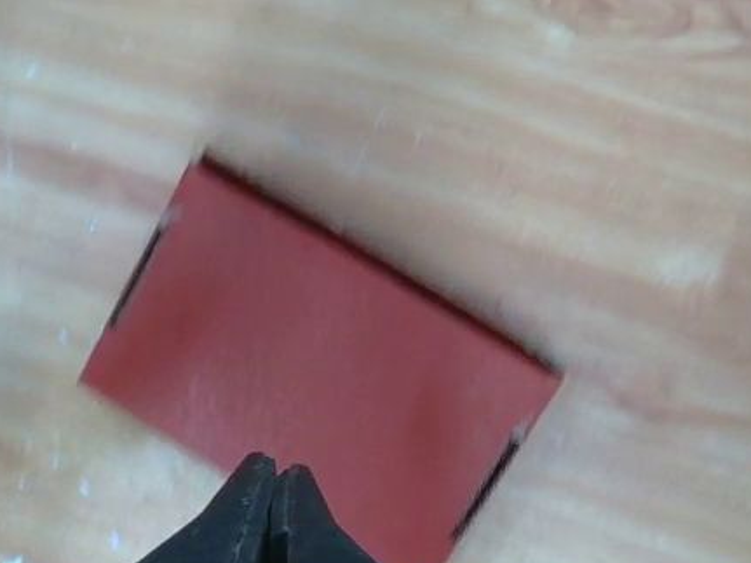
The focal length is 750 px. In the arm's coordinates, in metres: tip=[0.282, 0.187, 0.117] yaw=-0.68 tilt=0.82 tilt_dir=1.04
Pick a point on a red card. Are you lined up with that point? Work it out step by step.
Red card: pixel (274, 351)
Where the gripper would land if lowered straight down: (335, 422)
Error right in the picture ≈ -0.019 m
Error up in the picture ≈ 0.022 m
Picture right, in the arm's axes = (cos(yaw), sin(yaw)) = (cos(-0.68), sin(-0.68)) = (0.778, -0.629)
Picture up, in the arm's axes = (-sin(yaw), cos(yaw)) = (0.629, 0.778)
Move = error right × picture right + error up × picture up = -0.019 × (0.778, -0.629) + 0.022 × (0.629, 0.778) = (-0.001, 0.029) m
Target = tip + move = (0.282, 0.187) + (-0.001, 0.029) = (0.281, 0.216) m
Distance to move = √((-0.001)² + 0.029²) = 0.029 m
Lined up (within 0.02 m)? 0.029 ≥ 0.02, so no
